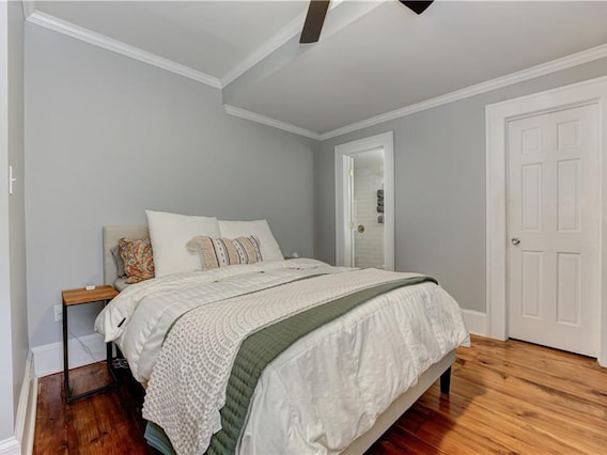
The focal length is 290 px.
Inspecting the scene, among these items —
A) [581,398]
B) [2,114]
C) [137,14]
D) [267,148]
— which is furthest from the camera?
[267,148]

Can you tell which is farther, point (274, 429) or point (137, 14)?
point (137, 14)

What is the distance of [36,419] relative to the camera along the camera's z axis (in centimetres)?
163

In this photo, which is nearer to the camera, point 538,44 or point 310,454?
point 310,454

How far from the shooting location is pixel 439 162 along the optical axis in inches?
118

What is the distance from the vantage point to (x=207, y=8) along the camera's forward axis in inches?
79.2

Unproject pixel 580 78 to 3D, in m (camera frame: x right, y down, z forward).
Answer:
(2.13, -1.15, 2.23)

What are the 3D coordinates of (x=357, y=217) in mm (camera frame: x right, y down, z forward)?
(947, -178, 5127)

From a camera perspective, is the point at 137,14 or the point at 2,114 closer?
the point at 2,114

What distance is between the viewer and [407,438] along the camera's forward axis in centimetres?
145

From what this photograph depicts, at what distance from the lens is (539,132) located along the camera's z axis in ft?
8.13

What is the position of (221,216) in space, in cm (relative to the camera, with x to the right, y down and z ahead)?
(-87, -12, 314)

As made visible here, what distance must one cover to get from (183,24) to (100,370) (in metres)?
2.63

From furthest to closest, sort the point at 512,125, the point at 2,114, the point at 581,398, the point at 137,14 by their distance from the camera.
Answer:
1. the point at 512,125
2. the point at 137,14
3. the point at 581,398
4. the point at 2,114

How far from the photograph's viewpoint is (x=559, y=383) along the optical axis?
6.30 feet

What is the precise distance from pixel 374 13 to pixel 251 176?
2.08 meters

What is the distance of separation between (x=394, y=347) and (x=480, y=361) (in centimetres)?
146

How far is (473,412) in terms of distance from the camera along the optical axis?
1.63 metres

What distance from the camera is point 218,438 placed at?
34.9 inches

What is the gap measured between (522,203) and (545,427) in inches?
70.6

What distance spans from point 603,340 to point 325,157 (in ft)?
10.8

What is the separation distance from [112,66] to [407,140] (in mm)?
2862

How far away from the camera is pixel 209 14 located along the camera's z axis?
208 centimetres
